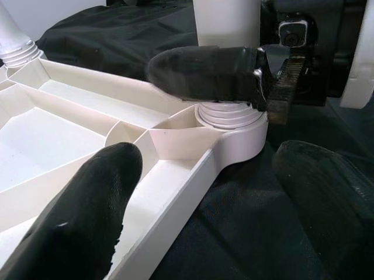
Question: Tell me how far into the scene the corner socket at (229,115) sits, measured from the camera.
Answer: 6.1 in

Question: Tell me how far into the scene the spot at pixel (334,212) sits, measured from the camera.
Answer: 2.6 in

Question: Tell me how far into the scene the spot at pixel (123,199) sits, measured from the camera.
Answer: 3.1 in

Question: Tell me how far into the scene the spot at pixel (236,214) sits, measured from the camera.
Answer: 6.9 in

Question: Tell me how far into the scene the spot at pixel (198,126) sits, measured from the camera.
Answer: 7.1 in

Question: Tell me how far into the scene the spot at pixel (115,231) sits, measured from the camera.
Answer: 2.8 in

